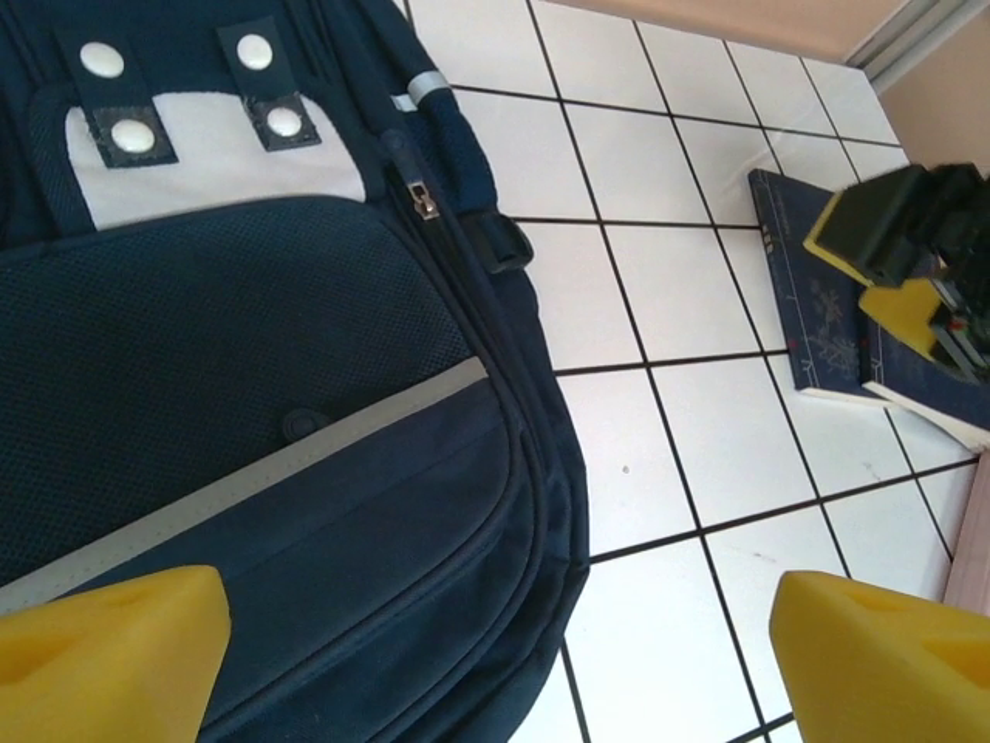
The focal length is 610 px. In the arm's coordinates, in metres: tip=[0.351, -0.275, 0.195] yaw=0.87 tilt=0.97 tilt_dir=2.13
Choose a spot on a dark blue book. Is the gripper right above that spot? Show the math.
Dark blue book: at (826, 328)
Going straight down, the gripper lands at: (346, 630)
Offset right in the image ~ 0.324 m
Offset up in the image ~ 0.205 m
Image right, in the arm's axes = (cos(yaw), sin(yaw)) = (cos(0.87), sin(0.87)) = (0.645, 0.764)
Image up, in the arm's axes = (-sin(yaw), cos(yaw)) = (-0.764, 0.645)
Move = offset right * image right + offset up * image up = 0.324 * (0.645, 0.764) + 0.205 * (-0.764, 0.645) = (0.052, 0.380) m
New position = tip + move = (0.351, -0.275) + (0.052, 0.380) = (0.403, 0.105) m
Length of the move = sqrt(0.052**2 + 0.380**2) = 0.384 m
Lined up (within 0.02 m)? 0.384 >= 0.02, so no
